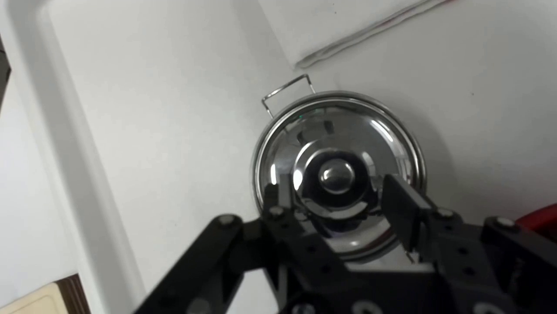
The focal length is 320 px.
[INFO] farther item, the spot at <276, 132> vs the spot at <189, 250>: the spot at <276, 132>
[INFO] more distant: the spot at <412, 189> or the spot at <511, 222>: the spot at <412, 189>
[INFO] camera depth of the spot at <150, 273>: 24.0 cm
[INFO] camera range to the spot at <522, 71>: 21.1 cm
